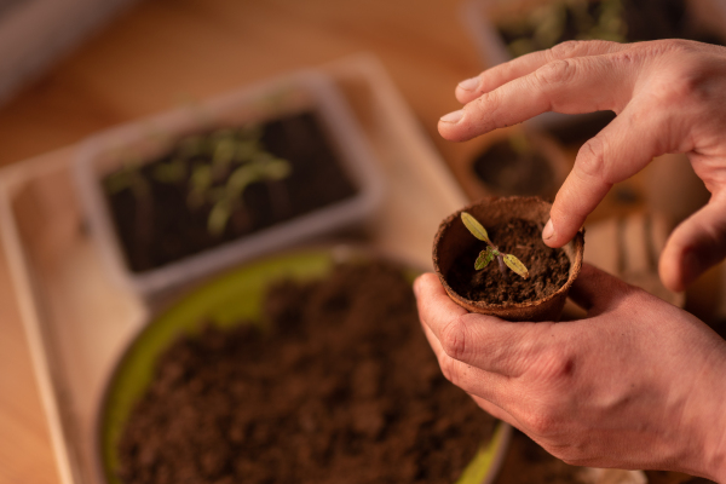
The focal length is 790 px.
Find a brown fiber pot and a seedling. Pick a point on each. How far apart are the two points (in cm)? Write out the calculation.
Brown fiber pot: pixel (493, 217), depth ~ 30.6 cm
Seedling: pixel (491, 249), depth ~ 29.2 cm
Difference across the image ~ 1.3 cm
Depth difference = 30.6 - 29.2 = 1.4 cm
Straight-line distance = sqrt(difference across the image**2 + depth difference**2) = sqrt(1.3**2 + 1.4**2) = 1.9 cm
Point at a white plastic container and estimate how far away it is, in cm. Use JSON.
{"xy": [215, 117], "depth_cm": 52.0}
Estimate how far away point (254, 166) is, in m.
0.491
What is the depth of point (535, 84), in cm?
27.4
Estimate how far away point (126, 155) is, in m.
0.509
